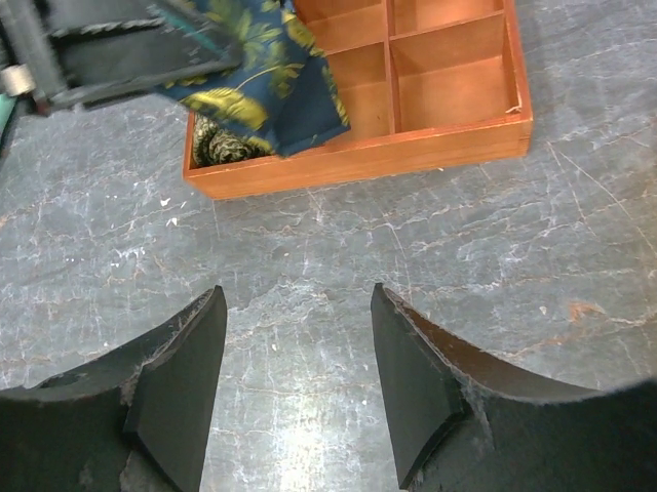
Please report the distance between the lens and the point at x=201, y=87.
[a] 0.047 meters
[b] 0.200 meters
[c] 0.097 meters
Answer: b
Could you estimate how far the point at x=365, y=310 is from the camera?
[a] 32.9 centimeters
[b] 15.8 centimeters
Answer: a
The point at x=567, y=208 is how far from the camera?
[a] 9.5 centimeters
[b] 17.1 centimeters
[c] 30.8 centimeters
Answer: c
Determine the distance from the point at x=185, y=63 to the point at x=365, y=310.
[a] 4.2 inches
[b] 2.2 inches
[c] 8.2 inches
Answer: c
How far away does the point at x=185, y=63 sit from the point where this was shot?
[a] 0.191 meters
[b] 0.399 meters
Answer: a
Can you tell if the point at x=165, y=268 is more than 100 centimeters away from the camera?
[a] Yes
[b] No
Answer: b
